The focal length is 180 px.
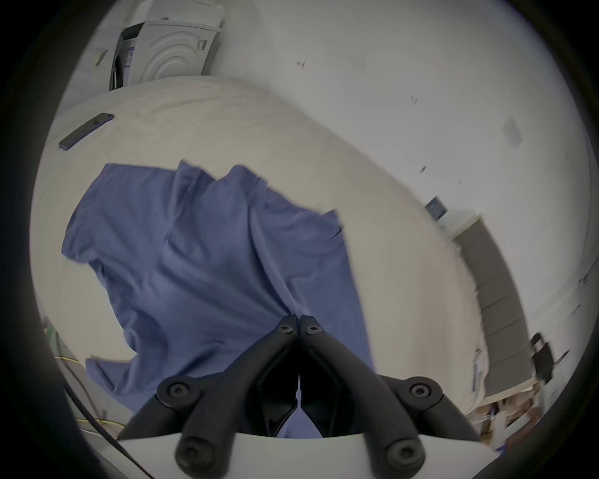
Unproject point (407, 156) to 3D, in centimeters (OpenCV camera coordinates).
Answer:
(67.0, -52.1, 88.6)

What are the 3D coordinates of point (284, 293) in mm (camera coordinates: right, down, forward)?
(-17, 63, 199)

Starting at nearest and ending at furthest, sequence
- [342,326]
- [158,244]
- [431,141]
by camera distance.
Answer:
[158,244]
[342,326]
[431,141]

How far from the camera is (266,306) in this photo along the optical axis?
18.3 centimetres

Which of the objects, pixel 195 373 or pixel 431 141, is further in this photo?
pixel 431 141

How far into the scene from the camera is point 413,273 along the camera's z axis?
41.8 centimetres

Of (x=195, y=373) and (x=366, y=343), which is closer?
(x=195, y=373)

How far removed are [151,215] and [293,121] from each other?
0.660 metres

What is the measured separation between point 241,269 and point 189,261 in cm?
6.0

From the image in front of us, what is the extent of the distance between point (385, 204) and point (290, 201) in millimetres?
420

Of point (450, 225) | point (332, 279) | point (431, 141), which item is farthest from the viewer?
point (450, 225)

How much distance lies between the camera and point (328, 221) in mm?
313

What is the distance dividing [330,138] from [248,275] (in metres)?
0.757

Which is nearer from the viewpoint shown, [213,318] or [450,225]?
[213,318]

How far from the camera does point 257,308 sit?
0.585 feet

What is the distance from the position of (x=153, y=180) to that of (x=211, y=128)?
0.718 feet

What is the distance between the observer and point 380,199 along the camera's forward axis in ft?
1.840

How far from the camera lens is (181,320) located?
0.137m

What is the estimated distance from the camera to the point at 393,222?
0.514m

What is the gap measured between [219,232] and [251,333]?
12.4 centimetres

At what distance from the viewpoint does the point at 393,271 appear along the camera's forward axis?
1.216 ft

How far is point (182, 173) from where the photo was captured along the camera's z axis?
21.5cm

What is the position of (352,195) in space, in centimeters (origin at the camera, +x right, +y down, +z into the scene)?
(14.2, -11.9, 45.4)
